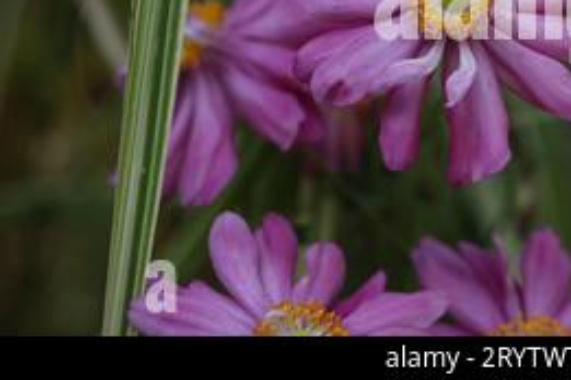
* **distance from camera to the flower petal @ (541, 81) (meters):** 0.457
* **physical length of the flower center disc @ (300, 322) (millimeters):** 16
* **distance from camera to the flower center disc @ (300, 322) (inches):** 18.6
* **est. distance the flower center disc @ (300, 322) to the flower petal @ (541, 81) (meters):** 0.071
